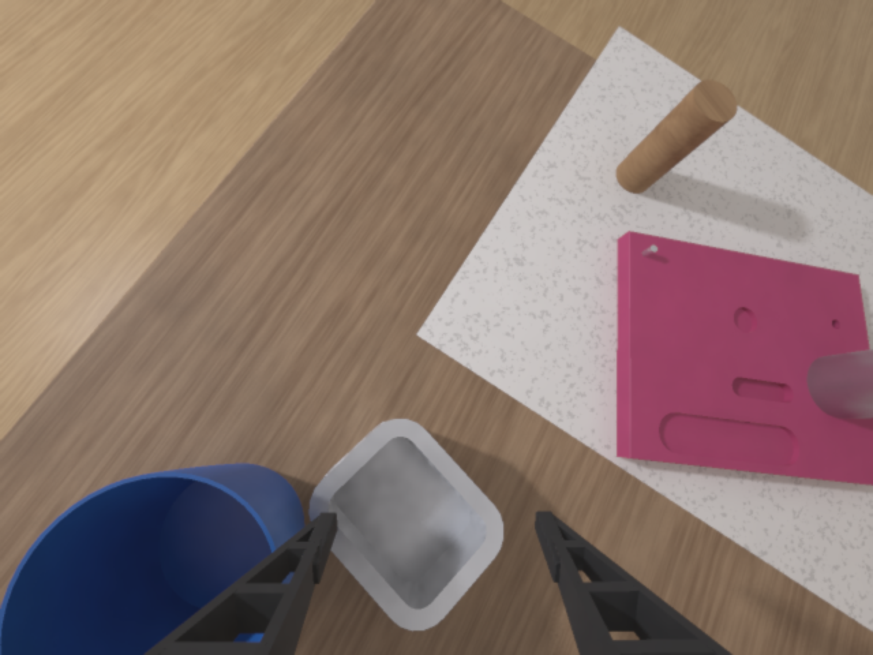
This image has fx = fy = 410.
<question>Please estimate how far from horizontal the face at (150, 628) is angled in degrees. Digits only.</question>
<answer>86</answer>
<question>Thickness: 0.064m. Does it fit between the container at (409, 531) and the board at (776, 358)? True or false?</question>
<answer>true</answer>
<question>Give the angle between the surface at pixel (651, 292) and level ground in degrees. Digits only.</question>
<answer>0</answer>
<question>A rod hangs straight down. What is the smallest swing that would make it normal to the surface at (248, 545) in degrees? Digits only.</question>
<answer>0</answer>
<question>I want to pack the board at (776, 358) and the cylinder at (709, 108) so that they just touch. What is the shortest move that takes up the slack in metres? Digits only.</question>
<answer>0.040</answer>
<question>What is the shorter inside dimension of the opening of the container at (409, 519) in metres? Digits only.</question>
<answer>0.050</answer>
